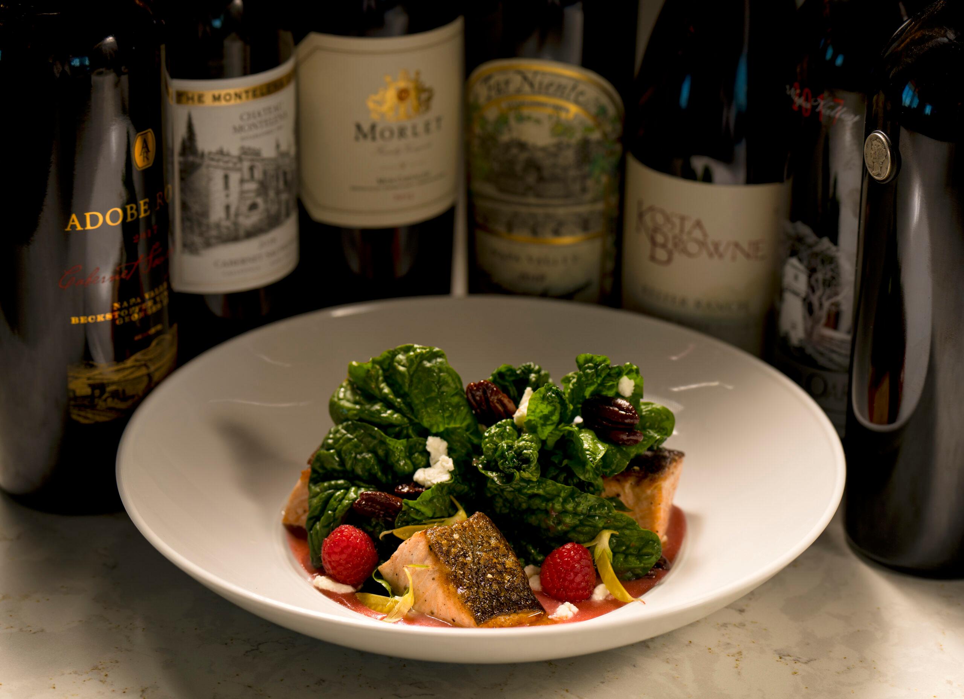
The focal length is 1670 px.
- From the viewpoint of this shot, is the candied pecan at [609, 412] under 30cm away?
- No
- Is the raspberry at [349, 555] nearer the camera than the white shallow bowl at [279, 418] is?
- Yes
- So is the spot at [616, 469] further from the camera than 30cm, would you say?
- Yes
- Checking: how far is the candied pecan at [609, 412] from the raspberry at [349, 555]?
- About 11.3cm, straight-line.
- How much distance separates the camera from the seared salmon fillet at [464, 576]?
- The seared salmon fillet at [464, 576] sits about 60.5cm away.
